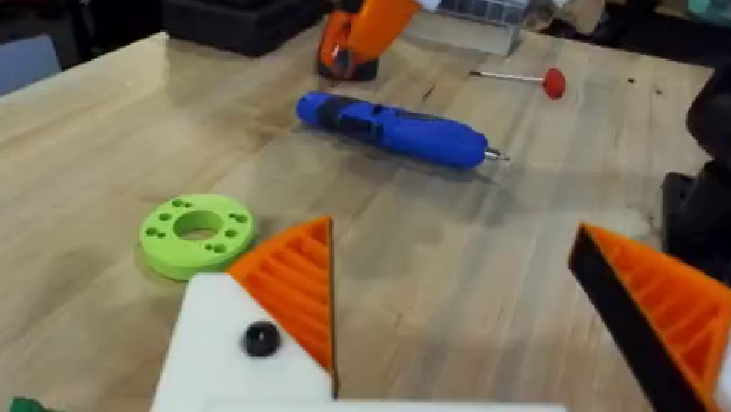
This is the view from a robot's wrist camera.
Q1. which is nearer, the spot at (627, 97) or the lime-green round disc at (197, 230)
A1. lime-green round disc at (197, 230)

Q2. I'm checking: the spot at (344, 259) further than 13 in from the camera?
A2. Yes

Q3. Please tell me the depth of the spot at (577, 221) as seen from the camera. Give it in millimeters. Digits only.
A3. 491

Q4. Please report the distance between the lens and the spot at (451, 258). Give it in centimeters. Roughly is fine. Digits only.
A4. 43

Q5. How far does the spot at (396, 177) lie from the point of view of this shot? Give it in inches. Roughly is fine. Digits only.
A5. 21

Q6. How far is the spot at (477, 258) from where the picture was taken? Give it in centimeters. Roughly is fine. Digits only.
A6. 44

